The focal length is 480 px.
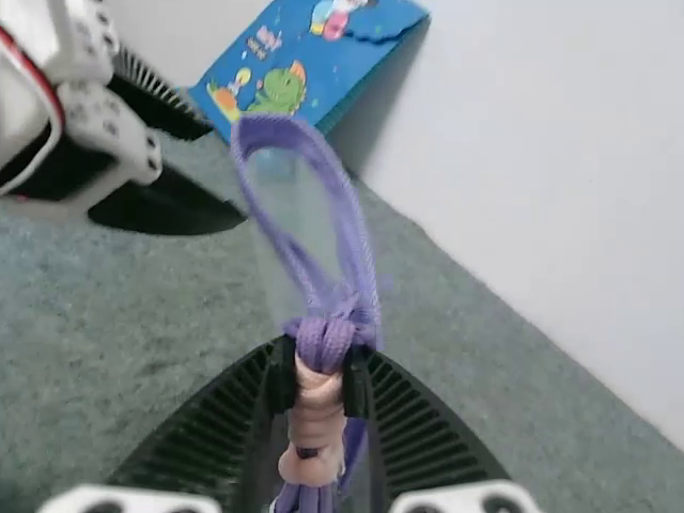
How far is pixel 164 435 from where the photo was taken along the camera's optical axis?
0.273 ft

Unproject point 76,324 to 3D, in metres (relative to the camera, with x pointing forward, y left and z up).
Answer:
(0.334, 0.190, -0.046)

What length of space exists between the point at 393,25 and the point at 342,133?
161mm

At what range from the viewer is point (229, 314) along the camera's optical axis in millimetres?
389

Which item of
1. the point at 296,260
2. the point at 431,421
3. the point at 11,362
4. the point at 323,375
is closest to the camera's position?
the point at 431,421

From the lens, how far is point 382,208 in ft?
2.01

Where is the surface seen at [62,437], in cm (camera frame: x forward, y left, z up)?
(27.5, 16.5, -10.3)

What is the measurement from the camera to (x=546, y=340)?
51.8 cm

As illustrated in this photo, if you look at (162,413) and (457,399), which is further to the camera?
(457,399)

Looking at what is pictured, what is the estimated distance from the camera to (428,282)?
0.52 m

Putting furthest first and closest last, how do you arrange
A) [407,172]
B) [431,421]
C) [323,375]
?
1. [407,172]
2. [323,375]
3. [431,421]

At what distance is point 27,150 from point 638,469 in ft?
1.61

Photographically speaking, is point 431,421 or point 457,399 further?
point 457,399

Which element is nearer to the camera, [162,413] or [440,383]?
[162,413]

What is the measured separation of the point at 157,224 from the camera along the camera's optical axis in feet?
0.56

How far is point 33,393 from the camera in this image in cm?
28.8

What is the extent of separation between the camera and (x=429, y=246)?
582mm

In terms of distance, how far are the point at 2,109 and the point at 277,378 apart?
0.10m

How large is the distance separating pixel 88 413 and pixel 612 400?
459 mm

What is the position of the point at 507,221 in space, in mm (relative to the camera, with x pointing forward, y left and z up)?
(530, -170, 39)

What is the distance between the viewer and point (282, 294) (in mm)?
429

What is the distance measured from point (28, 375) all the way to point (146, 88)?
212 millimetres
